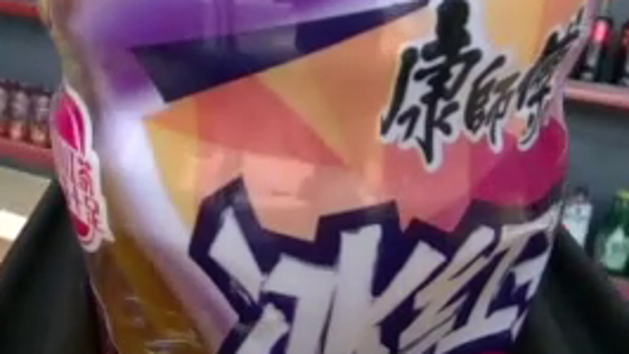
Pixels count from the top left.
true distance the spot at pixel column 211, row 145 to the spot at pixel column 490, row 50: 0.026 m.
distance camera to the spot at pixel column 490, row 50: 0.071 m.
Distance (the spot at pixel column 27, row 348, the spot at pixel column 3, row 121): 2.237 m.
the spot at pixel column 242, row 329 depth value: 0.077 m.
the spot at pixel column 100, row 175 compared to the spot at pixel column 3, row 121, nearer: The spot at pixel column 100, row 175.
